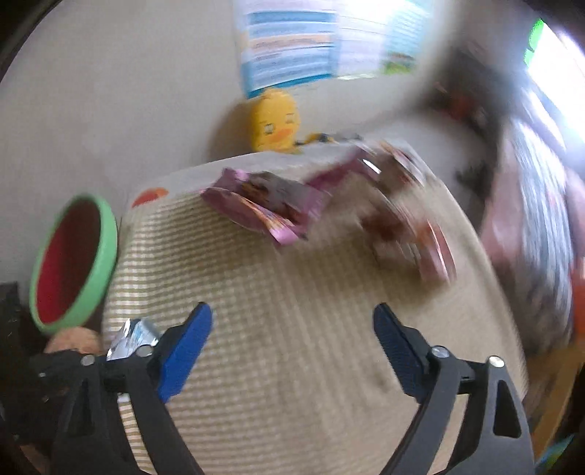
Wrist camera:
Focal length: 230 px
Operator: Need depth of pixel (x=140, y=194) from the camera.
A. 307 millimetres
B. 551 millimetres
Robot: A
Operator: Tell me how far into the scene pixel (x=360, y=339) sits, measured from the camera.
A. 211 millimetres
B. 901 millimetres
C. 555 millimetres
D. 342 millimetres
Robot: A
Operator: Straight-line distance, pixel (x=408, y=372) to pixel (x=121, y=279)?
A. 295 millimetres
B. 173 millimetres
C. 101 millimetres
Robot: A
Operator: Tell me which of pixel (x=164, y=349) and pixel (x=121, y=279) sits nearer to the lens.
A. pixel (x=164, y=349)
B. pixel (x=121, y=279)
Robot: A
Operator: Who is nearer to the camera, pixel (x=408, y=372) or pixel (x=414, y=84)?
A. pixel (x=414, y=84)
B. pixel (x=408, y=372)
Robot: B
Operator: how far away is pixel (x=196, y=87) from the camera in this shot
A. 876 millimetres
B. 427 millimetres
C. 1796 millimetres
Robot: B
Operator: How far do you reckon pixel (x=196, y=87) is from pixel (x=140, y=194)?
A. 220 millimetres
B. 530 millimetres
C. 823 millimetres
D. 341 millimetres
Robot: D
Operator: Based on this photo, what's the distance between pixel (x=360, y=339) and pixel (x=414, y=84)?
A. 1771 millimetres
B. 3339 millimetres
Robot: A
